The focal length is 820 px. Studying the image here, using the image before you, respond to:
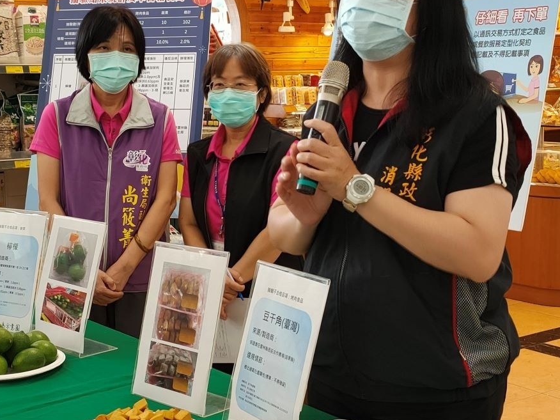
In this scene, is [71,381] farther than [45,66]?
No

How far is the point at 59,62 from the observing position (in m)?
3.77

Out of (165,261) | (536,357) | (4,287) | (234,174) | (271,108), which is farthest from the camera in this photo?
(271,108)

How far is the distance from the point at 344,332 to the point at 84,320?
74 cm

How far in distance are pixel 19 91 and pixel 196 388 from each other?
9.86 ft

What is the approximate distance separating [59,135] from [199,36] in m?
1.08

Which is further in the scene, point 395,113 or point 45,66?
point 45,66

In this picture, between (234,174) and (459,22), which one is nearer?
(459,22)

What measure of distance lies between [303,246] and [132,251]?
115 cm

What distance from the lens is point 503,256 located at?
1.59 metres

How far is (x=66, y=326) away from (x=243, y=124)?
3.13 ft

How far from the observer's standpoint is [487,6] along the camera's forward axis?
3759 millimetres

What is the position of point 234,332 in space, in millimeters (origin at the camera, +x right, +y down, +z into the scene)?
(-126, 339, 2273)

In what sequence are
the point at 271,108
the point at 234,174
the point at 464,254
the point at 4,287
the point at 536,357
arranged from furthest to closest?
the point at 271,108, the point at 536,357, the point at 234,174, the point at 4,287, the point at 464,254

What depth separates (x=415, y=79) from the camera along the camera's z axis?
1513 millimetres

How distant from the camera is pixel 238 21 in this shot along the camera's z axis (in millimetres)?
10287

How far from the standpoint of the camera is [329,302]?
1.55 meters

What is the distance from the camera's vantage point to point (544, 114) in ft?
25.1

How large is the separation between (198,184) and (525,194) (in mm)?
1458

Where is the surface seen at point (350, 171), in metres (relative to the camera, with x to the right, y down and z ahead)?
(0.12, -0.06, 1.39)

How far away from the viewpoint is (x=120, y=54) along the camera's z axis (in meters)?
2.70

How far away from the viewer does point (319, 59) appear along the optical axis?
36.9 feet

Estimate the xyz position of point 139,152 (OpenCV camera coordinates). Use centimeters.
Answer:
(-47, -19, 273)
